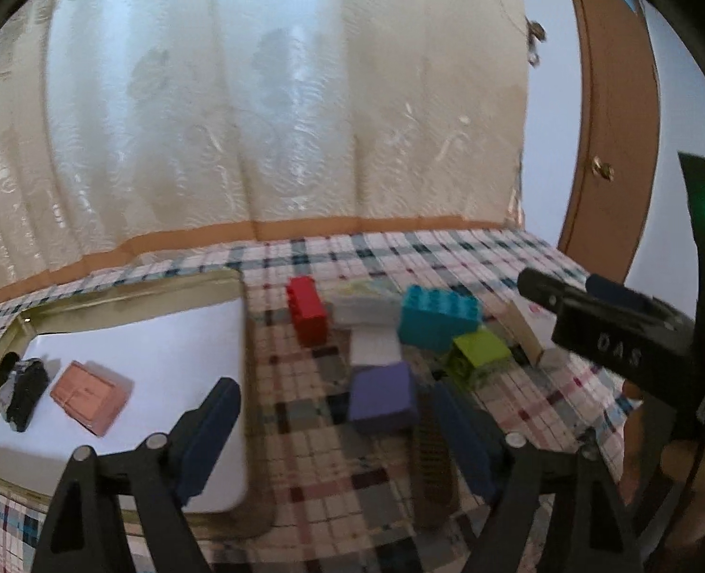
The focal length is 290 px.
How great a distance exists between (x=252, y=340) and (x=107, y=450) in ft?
0.481

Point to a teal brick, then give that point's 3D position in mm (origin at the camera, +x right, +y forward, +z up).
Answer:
(439, 316), at (66, 212, -22)

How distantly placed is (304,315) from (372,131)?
0.280m

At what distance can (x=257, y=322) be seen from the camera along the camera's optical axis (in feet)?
0.829

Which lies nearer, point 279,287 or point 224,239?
point 279,287

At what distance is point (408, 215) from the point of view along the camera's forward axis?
0.439 metres

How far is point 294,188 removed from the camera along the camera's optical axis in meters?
0.367

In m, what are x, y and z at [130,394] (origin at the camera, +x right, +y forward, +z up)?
(-0.166, 0.159, -0.079)

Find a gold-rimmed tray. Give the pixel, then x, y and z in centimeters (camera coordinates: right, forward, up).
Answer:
[121, 296], at (-21.7, 20.9, -0.6)

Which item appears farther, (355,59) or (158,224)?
(158,224)

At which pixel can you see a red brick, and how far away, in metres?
[306,309], 0.221 metres

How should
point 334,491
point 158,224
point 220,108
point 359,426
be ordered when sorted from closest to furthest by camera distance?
point 334,491
point 359,426
point 220,108
point 158,224

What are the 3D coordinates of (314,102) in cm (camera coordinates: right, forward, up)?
(-4.3, 29.9, 22.5)

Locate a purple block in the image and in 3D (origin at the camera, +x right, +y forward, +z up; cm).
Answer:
[382, 397], at (1.8, 16.3, -6.6)

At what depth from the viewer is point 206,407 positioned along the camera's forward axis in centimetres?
7.6

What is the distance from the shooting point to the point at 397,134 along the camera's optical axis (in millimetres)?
361

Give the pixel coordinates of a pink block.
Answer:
(88,397)

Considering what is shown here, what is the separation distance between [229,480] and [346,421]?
3.28 inches

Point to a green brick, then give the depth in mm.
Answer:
(481,354), 187 mm

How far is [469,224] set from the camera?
481mm

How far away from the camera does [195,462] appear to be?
0.058 m

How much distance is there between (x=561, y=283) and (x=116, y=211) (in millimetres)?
491

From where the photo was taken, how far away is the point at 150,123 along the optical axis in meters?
0.259
